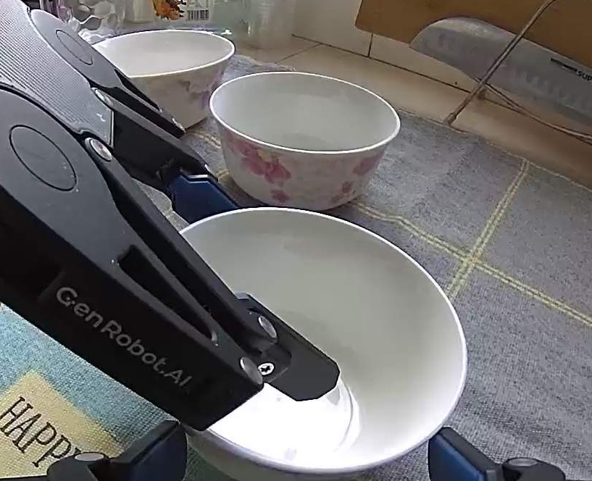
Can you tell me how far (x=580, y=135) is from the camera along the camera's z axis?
0.392 metres

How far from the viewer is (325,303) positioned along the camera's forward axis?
174 millimetres

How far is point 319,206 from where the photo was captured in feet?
0.966

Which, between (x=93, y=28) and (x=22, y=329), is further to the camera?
(x=93, y=28)

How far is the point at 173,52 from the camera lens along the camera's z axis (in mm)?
388

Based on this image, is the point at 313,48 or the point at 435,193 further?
the point at 313,48

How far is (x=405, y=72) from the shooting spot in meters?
0.526

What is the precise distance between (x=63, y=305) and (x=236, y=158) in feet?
0.682

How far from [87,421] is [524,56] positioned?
0.396m

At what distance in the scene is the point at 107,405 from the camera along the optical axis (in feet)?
0.654

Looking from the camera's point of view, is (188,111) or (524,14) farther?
(524,14)

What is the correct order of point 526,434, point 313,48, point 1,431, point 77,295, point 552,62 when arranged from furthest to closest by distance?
1. point 313,48
2. point 552,62
3. point 526,434
4. point 1,431
5. point 77,295

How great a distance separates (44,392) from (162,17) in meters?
0.445

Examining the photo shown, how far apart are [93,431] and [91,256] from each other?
0.449 ft

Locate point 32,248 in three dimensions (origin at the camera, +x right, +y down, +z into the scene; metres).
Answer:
(-0.041, 0.000, 0.078)

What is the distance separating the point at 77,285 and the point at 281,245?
96mm

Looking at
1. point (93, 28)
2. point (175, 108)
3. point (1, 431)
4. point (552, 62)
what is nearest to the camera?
point (1, 431)

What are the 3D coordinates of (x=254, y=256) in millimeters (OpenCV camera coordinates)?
(-13, 5, 170)

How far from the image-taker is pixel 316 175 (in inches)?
10.68

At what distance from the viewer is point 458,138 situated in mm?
411

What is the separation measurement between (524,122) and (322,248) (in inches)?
14.61

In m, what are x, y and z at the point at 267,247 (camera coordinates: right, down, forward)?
(-0.009, 0.002, 0.171)

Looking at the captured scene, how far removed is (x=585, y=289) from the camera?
286 millimetres
